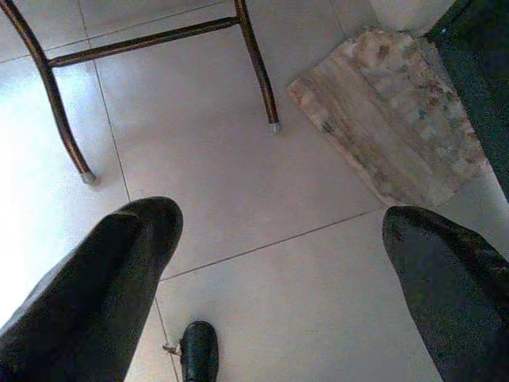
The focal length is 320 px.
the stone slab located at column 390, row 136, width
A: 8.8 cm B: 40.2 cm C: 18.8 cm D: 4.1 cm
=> B
